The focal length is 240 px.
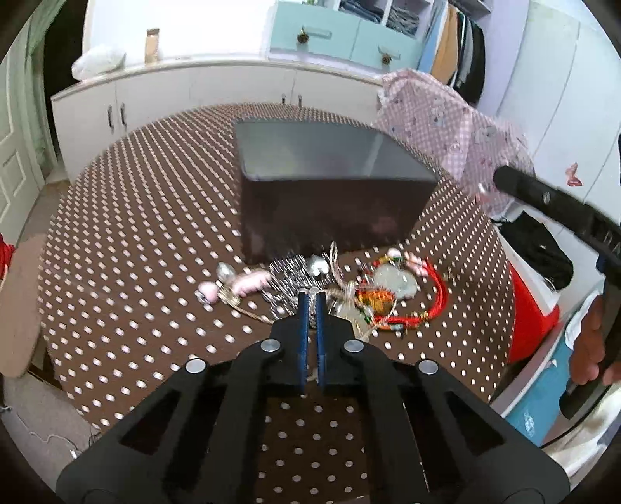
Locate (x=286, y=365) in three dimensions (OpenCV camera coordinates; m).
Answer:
(-0.008, 0.040, 0.070)

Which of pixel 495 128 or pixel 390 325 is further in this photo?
pixel 495 128

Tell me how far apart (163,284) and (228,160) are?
16.6 cm

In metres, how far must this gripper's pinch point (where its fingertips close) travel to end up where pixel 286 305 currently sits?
0.02

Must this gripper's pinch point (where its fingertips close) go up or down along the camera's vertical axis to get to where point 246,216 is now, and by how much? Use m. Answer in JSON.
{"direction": "up", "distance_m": 0.047}

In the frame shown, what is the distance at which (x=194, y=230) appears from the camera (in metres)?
0.17

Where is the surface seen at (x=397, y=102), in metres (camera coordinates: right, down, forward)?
(0.387, -0.623, 0.911)

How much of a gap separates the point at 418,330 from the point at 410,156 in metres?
0.14

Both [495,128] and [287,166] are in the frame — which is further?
[495,128]

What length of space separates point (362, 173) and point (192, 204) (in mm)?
172

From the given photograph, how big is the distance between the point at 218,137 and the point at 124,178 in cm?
14.0

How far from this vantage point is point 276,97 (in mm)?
837

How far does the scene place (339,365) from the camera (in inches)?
2.77

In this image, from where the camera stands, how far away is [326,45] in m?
0.79

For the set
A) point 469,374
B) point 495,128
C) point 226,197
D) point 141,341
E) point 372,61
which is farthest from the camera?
point 372,61

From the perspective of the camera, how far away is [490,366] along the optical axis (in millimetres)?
129

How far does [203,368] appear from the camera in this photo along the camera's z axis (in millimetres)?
61

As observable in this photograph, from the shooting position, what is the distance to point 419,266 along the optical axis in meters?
0.18

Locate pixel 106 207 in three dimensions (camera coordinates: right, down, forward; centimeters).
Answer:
(-19.1, -3.0, 16.1)

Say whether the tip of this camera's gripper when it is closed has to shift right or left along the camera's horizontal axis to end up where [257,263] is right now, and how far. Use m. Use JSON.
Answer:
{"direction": "left", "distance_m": 0.036}

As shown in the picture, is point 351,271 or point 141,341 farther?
point 351,271

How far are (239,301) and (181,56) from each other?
142.8 cm

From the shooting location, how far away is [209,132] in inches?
11.64

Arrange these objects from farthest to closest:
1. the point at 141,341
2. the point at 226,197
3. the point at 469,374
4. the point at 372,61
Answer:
the point at 372,61, the point at 226,197, the point at 469,374, the point at 141,341

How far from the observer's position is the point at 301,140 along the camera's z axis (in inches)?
7.83

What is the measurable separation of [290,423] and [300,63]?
1.07 m

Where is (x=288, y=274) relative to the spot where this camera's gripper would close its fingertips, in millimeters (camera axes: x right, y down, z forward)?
(-15, -12, 24)
